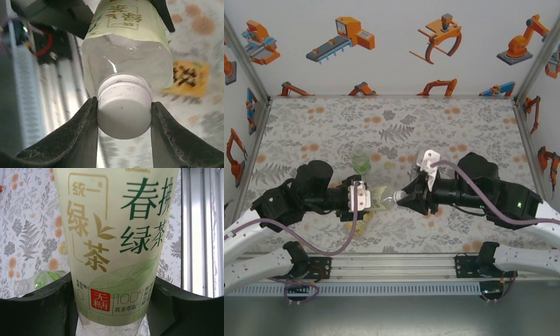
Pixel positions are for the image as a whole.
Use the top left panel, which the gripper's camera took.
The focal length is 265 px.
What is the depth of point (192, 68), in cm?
43.6
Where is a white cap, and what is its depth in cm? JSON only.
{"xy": [123, 119], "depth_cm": 11.1}
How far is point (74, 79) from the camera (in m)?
0.514
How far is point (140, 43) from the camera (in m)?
0.167
